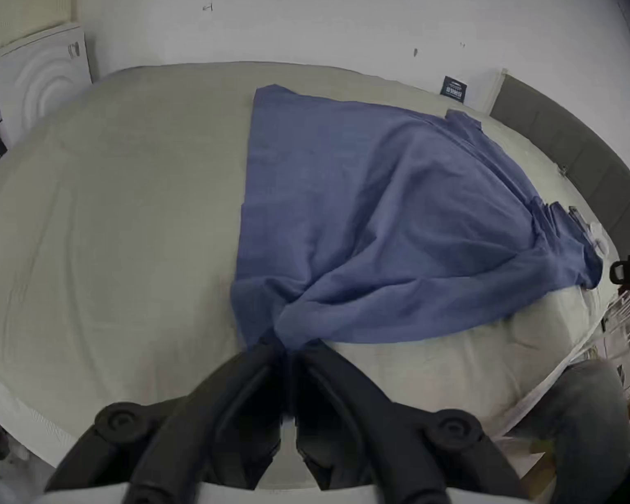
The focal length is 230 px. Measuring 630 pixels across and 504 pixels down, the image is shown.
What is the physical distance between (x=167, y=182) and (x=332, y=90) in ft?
1.540

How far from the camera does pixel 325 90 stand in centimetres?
46.5

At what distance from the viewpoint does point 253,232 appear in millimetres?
184

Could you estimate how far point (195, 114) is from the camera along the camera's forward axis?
0.956 ft

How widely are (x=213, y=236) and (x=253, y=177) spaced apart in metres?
0.079

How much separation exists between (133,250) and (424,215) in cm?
26.9

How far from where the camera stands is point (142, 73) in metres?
0.516

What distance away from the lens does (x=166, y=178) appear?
7.81 inches

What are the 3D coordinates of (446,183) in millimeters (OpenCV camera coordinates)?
(162, -79, 249)

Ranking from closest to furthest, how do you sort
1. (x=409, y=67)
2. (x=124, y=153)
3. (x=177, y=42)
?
(x=124, y=153), (x=177, y=42), (x=409, y=67)

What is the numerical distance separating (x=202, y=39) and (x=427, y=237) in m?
1.146

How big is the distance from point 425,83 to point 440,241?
121.0 centimetres

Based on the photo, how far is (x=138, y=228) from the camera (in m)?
0.162

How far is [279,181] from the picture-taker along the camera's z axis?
22.1 centimetres

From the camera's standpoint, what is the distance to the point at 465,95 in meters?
0.961

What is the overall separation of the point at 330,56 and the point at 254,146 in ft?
3.048

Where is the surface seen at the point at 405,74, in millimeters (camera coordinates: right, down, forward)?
(479, -865, 876)

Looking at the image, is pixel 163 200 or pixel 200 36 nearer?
pixel 163 200

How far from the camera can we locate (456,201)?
23.7 centimetres

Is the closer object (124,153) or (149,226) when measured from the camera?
(149,226)

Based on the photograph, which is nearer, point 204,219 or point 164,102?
point 204,219

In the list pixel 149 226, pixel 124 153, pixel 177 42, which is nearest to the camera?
pixel 149 226
